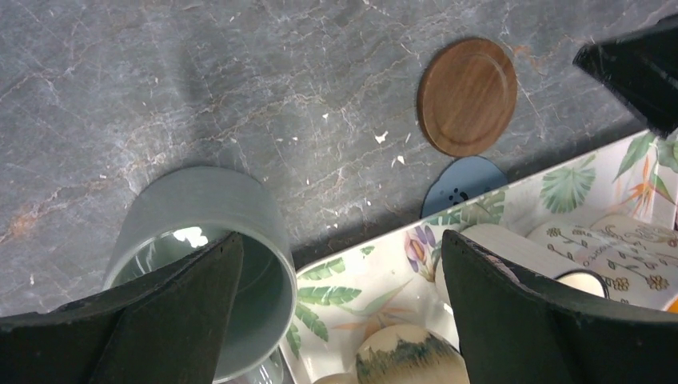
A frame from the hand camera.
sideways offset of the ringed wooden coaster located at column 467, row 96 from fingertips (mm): right 98
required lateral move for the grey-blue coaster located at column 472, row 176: right
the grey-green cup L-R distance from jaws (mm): left 66
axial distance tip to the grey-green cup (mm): 24
